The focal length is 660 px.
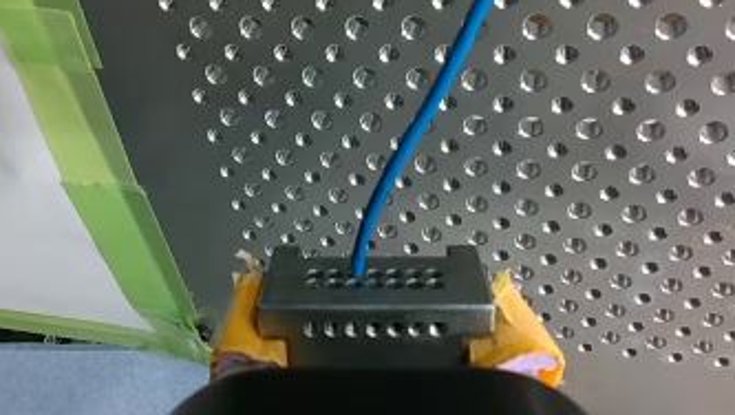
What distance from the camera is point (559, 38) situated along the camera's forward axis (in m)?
0.22

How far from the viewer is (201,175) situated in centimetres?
30.1

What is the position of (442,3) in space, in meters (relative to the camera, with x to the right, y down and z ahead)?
(0.025, -0.068, 0.220)

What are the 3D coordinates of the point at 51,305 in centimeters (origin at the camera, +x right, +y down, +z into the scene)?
(-19.9, 6.2, 42.0)

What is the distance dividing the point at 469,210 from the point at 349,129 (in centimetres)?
6.2

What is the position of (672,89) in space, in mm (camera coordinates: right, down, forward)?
(101, -39, 222)

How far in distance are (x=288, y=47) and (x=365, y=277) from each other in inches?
5.87

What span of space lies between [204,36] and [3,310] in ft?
0.96

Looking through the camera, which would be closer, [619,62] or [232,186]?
[619,62]

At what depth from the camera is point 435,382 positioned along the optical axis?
81mm

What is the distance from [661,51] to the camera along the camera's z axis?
213 millimetres

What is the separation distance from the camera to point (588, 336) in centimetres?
31.8

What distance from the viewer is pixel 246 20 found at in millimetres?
241

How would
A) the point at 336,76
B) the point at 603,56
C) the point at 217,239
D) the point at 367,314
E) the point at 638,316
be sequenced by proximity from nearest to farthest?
the point at 367,314 < the point at 603,56 < the point at 336,76 < the point at 638,316 < the point at 217,239

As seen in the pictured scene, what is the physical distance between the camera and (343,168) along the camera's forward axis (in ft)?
0.91

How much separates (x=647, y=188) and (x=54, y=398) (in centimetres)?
42.0

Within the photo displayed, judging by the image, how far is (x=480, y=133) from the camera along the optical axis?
252 mm

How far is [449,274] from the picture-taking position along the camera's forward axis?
0.380 ft

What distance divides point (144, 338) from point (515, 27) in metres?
0.32

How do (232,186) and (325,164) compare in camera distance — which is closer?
(325,164)

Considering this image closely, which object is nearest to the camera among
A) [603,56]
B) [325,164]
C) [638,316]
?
[603,56]

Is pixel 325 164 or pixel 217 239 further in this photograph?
pixel 217 239

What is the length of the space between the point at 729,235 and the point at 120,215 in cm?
27.5
